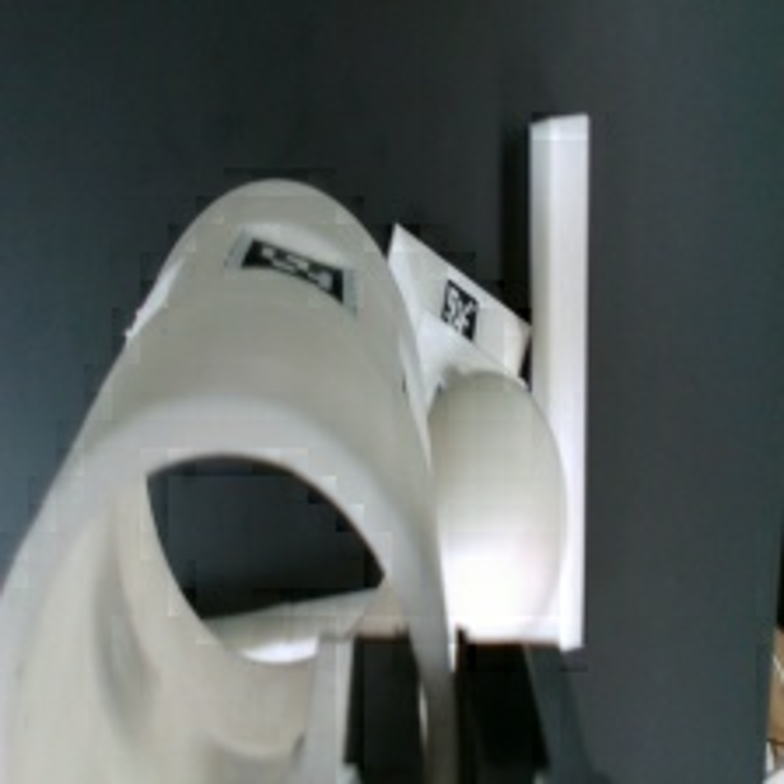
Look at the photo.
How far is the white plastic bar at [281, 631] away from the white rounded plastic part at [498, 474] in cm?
17.3 centimeters
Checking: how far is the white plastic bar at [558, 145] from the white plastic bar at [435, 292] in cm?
7.7 centimeters
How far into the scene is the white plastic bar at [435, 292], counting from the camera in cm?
30.7 centimeters
